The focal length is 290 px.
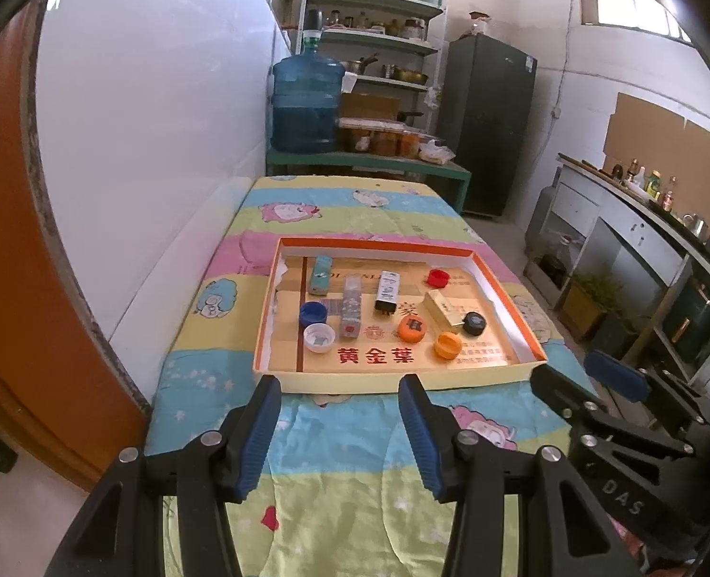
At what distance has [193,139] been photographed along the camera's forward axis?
304mm

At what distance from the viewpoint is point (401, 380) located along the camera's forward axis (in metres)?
0.115

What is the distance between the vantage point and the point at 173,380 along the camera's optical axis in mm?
229

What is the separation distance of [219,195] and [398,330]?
37.1 cm

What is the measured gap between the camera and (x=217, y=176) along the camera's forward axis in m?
0.425

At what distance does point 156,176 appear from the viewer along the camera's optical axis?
227mm

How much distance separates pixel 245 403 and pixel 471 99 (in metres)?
2.194

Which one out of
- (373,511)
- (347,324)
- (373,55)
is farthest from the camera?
(373,55)

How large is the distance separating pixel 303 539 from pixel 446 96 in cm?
245.4

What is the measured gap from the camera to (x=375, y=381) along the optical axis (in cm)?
23.7

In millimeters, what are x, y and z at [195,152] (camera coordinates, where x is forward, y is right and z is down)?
(318, -210, -186)

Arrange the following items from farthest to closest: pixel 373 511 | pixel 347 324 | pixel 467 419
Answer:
pixel 347 324
pixel 467 419
pixel 373 511

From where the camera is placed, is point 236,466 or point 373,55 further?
point 373,55

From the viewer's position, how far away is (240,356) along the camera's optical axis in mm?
264

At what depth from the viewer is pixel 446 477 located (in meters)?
0.064

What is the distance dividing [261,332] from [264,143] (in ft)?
2.840

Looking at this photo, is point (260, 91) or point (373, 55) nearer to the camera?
point (260, 91)

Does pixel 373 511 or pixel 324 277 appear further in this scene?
pixel 324 277

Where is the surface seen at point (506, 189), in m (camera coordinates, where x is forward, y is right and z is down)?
(2.101, 1.256, -0.835)

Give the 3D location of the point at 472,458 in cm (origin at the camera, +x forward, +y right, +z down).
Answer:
(6.5, 3.3, 4.6)

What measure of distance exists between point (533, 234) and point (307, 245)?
69.79 inches

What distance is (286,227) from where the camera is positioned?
495 mm

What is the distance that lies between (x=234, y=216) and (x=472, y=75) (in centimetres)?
195.0
